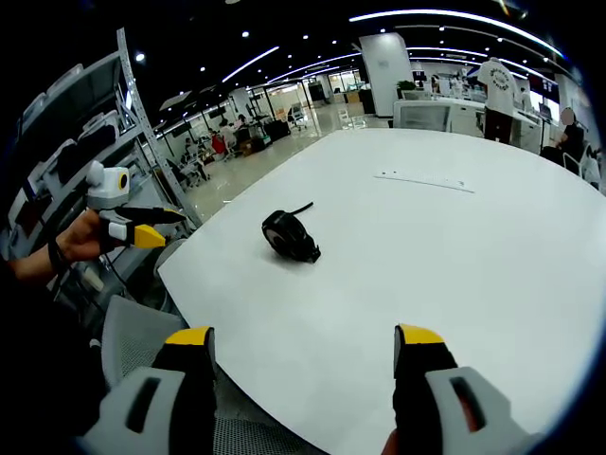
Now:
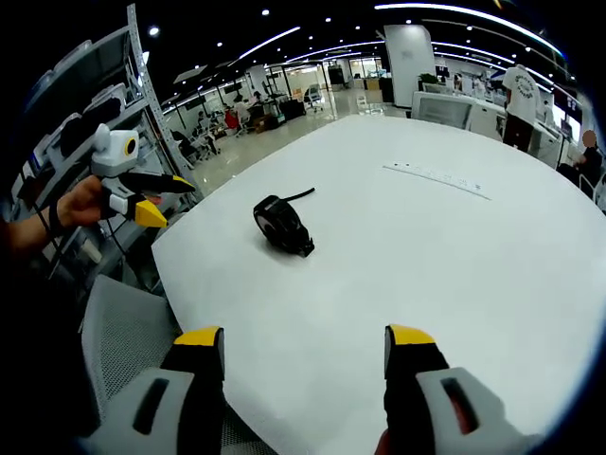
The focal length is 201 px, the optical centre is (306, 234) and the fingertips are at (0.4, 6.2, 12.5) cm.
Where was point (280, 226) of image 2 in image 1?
[289, 236]
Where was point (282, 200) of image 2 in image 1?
[288, 214]
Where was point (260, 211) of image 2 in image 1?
[269, 225]
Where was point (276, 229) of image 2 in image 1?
[285, 240]
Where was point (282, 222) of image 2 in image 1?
[290, 232]
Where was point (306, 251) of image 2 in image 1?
[314, 257]
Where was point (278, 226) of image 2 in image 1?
[287, 236]
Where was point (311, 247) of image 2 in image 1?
[318, 254]
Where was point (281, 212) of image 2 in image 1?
[289, 224]
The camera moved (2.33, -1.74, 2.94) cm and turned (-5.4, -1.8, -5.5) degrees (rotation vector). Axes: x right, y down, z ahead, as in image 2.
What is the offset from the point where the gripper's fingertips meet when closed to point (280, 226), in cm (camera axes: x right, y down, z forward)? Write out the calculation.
In image 1: (289, 236)
Lens distortion: small
Corrected for the turn = (289, 236) rotated by (5.4, 1.8, 5.5) degrees = (296, 216)
Disparity in x = 296 - 280 = 16 px
Pixels from centre = 296 - 306 = -10 px
Depth = (focal length * move right - pixels from centre * move ahead) / disparity = (201 * 2.33 - (-10) * 2.94) / 16 = (468.33 - (-29.4)) / 16 = 497.73 / 16 = 31.1 cm
Right of the camera ~ -4.0 cm
Down from the camera ~ -1.4 cm
Offset = (right, down, depth) - fingertips = (-4.0, -1.4, 31.1) - (0.4, 6.2, 12.5) = (-4.4, -7.6, 18.6) cm
Would the fingertips close on that exact spot? no
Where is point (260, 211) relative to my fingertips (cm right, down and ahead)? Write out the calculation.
In image 1: (269, 225)
Lens distortion: small
Corrected for the turn = (269, 225) rotated by (5.4, 1.8, 5.5) degrees = (277, 203)
Disparity in x = 277 - 260 = 17 px
Pixels from centre = 277 - 306 = -29 px
Depth = (focal length * move right - pixels from centre * move ahead) / disparity = (201 * 2.33 - (-29) * 2.94) / 17 = (468.33 - (-85.26)) / 17 = 553.59 / 17 = 32.6 cm
Right of the camera = (x - centre x) * depth / focal length = (260 - 306) * 32.6 / 201 = -7.5 cm
Down from the camera = (y - centre y) * depth / focal length = (211 - 234) * 32.6 / 201 = -3.7 cm
Offset = (right, down, depth) - fingertips = (-7.5, -3.7, 32.6) - (0.4, 6.2, 12.5) = (-7.9, -9.9, 20.1) cm
Would the fingertips close on that exact spot? no
